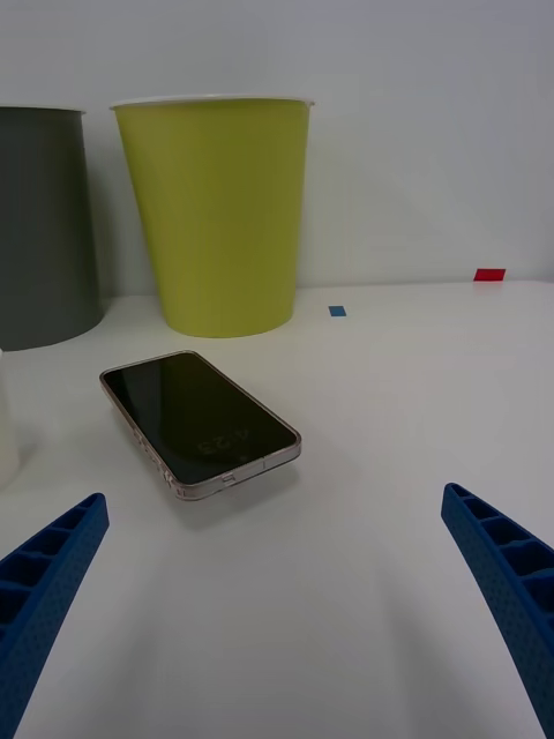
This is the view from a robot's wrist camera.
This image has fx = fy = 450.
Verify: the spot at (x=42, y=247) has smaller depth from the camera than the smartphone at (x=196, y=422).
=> no
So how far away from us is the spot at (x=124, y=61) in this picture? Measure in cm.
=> 51.1 centimeters
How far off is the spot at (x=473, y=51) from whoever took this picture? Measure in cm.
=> 52.8 centimeters
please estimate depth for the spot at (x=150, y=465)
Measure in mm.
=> 306 millimeters
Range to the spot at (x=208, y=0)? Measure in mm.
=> 489 millimeters
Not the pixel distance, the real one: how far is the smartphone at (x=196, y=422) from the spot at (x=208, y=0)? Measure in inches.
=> 19.1 inches
